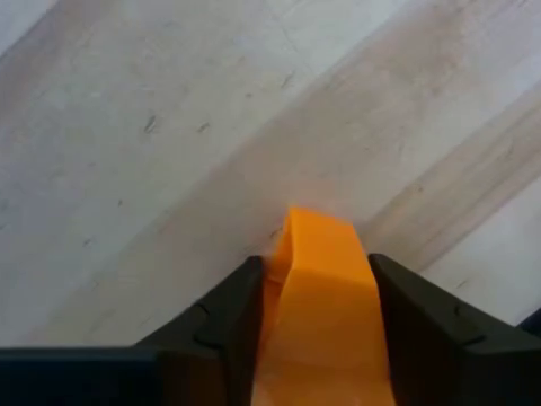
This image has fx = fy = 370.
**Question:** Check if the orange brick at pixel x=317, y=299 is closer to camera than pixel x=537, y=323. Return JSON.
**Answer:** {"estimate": true}

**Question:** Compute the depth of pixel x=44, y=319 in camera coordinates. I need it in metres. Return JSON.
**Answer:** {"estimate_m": 0.096}

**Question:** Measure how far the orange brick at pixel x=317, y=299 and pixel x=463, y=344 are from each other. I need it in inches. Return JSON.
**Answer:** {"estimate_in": 1.1}

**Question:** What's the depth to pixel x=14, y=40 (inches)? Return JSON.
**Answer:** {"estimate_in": 2.7}

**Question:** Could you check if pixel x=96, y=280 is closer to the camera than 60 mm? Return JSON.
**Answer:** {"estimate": false}

